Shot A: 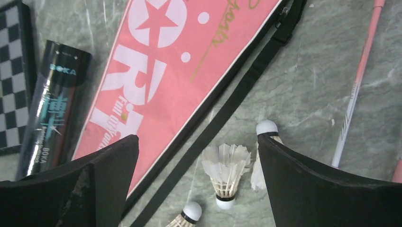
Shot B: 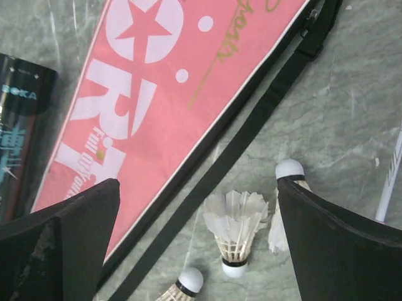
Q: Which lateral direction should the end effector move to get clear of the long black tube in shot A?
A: right
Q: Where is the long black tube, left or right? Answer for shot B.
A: left
